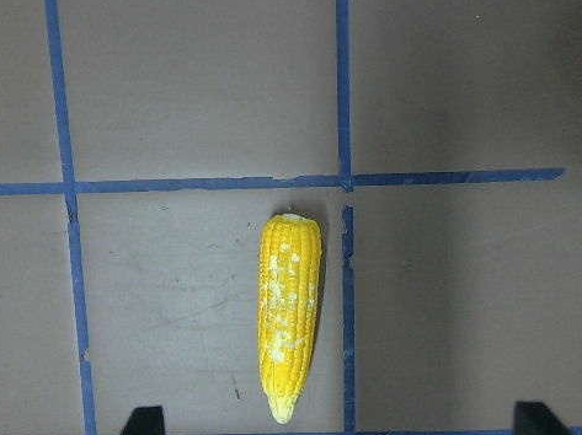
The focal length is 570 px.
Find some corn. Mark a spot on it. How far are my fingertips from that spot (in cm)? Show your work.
Where the fingertips would meet: pixel (334, 417), depth ≈ 16.0 cm
Corn: pixel (291, 251), depth ≈ 44.6 cm
Forward = object depth − fingertip depth = 44.6 − 16.0 = 28.6 cm
Right of the fingertips ≈ -1.3 cm
Down from the fingertips ≈ -2.6 cm
Total distance = √(forward² + right² + down²) = √(28.6² + (-1.3)² + (-2.6)²) = 28.7 cm
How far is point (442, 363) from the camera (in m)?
0.505
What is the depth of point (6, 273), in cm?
49.8
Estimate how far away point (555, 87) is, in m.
0.464
